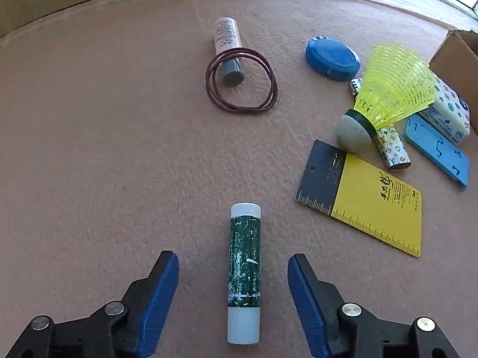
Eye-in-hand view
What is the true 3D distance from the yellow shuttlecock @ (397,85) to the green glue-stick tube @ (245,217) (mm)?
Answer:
128
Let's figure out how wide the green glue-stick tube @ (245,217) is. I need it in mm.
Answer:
15
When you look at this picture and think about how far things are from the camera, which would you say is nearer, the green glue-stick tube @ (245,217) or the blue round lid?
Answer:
green glue-stick tube
